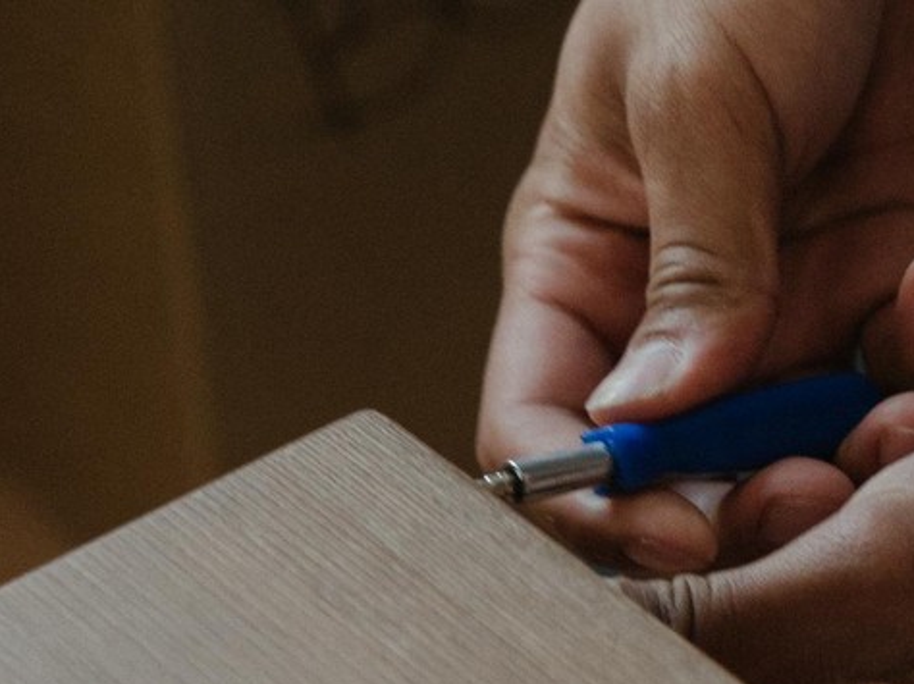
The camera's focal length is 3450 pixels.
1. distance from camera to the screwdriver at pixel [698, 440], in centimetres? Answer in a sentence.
From where the picture was taken, the screwdriver at pixel [698, 440] is about 76.3 centimetres away.
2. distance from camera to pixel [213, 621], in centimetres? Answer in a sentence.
From where the picture was taken, pixel [213, 621] is about 59.9 centimetres away.
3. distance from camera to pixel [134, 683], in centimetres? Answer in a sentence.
From where the picture was taken, pixel [134, 683] is about 59.1 centimetres away.
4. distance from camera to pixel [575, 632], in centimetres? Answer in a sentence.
From where the picture was taken, pixel [575, 632] is about 59.8 centimetres away.
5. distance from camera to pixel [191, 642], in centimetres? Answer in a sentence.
From where the picture was taken, pixel [191, 642] is about 59.6 centimetres away.
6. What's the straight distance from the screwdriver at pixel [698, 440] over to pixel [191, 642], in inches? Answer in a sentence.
The actual distance between the screwdriver at pixel [698, 440] and pixel [191, 642] is close to 7.8 inches.
